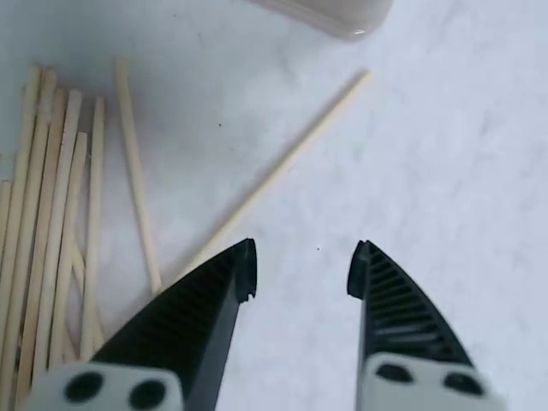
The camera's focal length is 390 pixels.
The distance between the lens and the white bench at (445, 153) is 7.5 in.
The camera is separated from the loose chopstick at (283, 167) by 7.6 in.
Going straight from the loose chopstick at (283, 167) to the white bench at (445, 153) covers 3.1 in.
The spot at (165, 108) is at a depth of 7.5 in.
A straight line from the spot at (292, 285) to the spot at (380, 397) would be 5.0 in long.
Relative to the camera, the spot at (292, 285) sits at a depth of 7.7 in.
